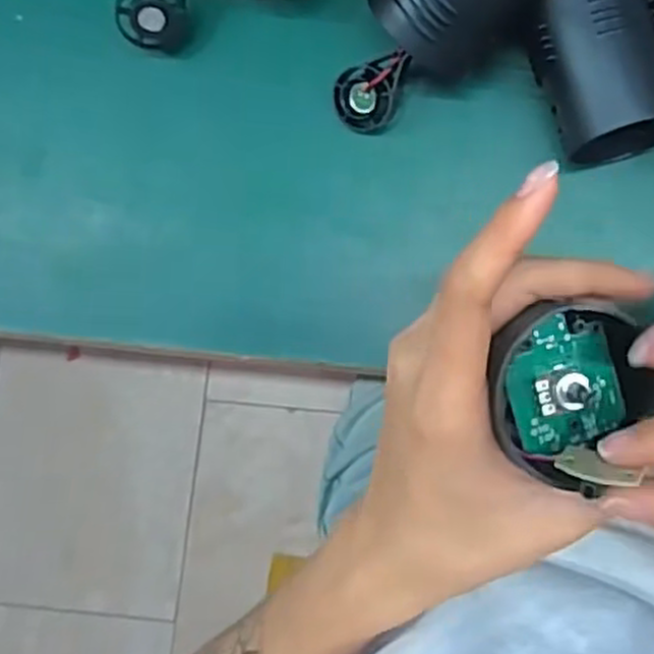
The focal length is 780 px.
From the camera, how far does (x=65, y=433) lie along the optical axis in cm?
125.8

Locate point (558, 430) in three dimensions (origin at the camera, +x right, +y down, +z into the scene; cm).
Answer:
(7.4, 3.2, 24.1)

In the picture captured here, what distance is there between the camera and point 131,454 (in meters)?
1.25

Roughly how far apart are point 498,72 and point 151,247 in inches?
7.14

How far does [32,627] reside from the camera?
1286 mm

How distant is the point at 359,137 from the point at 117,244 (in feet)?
0.40

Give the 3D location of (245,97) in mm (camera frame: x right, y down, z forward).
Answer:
(-36, -111, 380)

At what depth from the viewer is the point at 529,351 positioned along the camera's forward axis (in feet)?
0.79

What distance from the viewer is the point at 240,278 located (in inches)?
15.43

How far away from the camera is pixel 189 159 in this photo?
0.39 metres

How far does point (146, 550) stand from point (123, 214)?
3.081ft

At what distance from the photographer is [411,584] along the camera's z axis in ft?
0.87

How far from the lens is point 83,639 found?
4.166 feet

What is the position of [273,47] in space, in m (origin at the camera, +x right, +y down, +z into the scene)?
(-0.024, -0.135, 0.374)

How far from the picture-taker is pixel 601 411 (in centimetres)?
24.1
